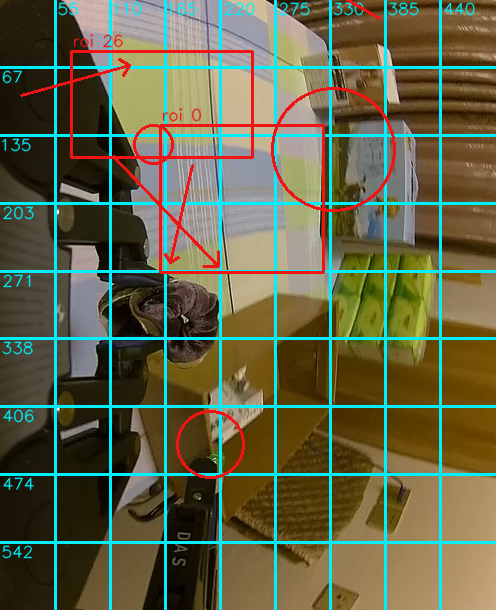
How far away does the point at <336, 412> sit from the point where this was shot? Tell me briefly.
Approximately 106.3 cm.

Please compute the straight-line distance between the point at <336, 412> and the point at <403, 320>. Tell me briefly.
approx 50.5 cm

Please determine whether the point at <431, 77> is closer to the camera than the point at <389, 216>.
No

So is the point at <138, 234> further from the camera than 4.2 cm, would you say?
Yes

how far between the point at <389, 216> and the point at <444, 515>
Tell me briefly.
About 83.7 cm.

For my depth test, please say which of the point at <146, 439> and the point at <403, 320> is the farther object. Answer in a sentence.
The point at <403, 320> is deeper.

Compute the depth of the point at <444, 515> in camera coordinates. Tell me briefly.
Estimated at 68.9 cm.

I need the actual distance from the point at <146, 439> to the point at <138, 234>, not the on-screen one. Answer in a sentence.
My estimate is 38.6 cm.

